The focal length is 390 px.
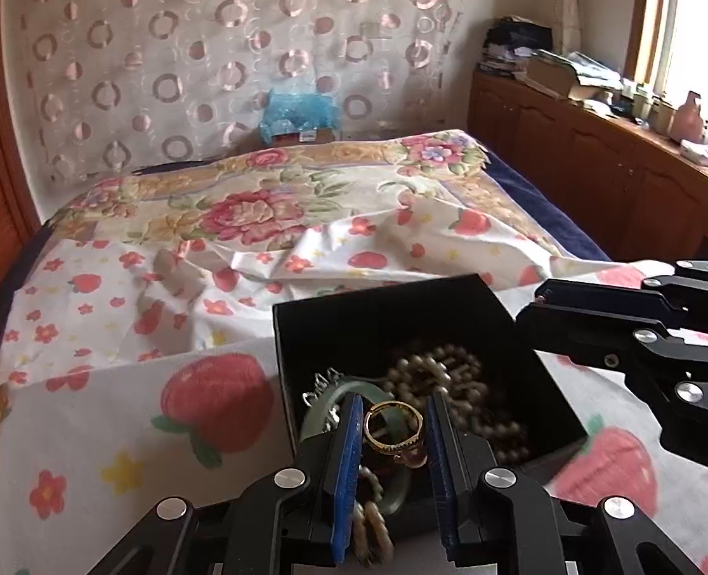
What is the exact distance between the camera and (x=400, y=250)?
0.82 m

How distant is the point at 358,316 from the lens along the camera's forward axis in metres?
0.23

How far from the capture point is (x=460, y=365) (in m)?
0.22

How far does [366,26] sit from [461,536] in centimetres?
204.3

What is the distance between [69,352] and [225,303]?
11.74 inches

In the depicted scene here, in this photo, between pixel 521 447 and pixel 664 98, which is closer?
pixel 521 447

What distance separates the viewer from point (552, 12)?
1517 millimetres

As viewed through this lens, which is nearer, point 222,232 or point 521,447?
point 521,447

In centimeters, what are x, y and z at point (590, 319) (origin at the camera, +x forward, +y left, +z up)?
(10.8, -7.5, -1.0)

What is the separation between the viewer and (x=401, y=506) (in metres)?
0.13

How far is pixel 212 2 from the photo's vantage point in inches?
52.72

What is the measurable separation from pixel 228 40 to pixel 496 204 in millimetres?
1433

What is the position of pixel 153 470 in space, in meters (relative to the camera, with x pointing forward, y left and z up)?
(0.188, 0.120, -0.104)

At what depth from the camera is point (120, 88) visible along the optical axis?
1.43m

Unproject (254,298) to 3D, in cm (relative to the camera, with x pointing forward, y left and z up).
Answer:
(70.3, 18.4, -1.9)

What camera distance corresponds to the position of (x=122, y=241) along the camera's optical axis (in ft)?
2.79

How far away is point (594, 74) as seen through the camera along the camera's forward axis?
1.25 m

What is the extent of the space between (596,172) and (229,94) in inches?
65.66

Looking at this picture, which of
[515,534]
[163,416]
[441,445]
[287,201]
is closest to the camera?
[515,534]

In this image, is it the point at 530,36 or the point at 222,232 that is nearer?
the point at 222,232

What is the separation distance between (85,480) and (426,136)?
4.508 ft

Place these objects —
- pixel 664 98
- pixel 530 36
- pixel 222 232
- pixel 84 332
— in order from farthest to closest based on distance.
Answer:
pixel 530 36 > pixel 664 98 > pixel 222 232 > pixel 84 332

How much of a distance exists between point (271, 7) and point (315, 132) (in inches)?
26.84
